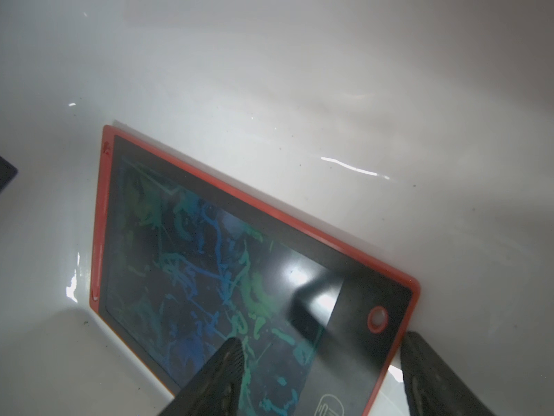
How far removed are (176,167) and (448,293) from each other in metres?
0.149

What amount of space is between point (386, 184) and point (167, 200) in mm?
125

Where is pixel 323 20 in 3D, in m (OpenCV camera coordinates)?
(0.020, -0.072, 0.096)

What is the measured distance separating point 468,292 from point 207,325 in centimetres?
13.6

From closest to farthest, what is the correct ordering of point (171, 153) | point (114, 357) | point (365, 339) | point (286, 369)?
point (365, 339), point (286, 369), point (171, 153), point (114, 357)

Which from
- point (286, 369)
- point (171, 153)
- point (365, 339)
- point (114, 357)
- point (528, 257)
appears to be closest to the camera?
point (528, 257)

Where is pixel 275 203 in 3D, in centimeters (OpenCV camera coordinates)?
(0.0, -0.2, 11.5)

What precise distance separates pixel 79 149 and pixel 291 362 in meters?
0.203

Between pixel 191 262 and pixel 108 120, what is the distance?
10.7 cm

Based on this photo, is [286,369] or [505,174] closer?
[505,174]

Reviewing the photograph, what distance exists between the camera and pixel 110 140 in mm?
170

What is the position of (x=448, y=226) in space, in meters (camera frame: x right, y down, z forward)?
(0.067, 0.007, 0.084)

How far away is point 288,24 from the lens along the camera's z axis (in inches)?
4.02

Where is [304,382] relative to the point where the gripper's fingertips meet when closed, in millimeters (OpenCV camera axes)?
(4, 30, 23)

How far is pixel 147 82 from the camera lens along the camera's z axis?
14.6 centimetres

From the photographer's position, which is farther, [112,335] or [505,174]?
[112,335]

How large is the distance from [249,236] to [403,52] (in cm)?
9.9

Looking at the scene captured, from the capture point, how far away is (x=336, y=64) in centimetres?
9.5

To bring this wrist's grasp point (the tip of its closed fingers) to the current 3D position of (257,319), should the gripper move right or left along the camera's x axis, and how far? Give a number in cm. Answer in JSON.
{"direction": "left", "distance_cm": 2.1}

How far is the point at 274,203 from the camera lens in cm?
11.5

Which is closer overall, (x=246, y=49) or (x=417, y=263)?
(x=417, y=263)

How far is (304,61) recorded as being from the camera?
100 mm

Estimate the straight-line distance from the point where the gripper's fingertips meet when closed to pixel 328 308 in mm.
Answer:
21

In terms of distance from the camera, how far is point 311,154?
0.104 metres

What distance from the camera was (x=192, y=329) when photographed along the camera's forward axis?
0.492 feet

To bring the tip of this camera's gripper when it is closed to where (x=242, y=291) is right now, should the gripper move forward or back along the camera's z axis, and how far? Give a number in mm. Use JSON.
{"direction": "forward", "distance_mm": 35}

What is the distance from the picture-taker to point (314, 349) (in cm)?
11.1
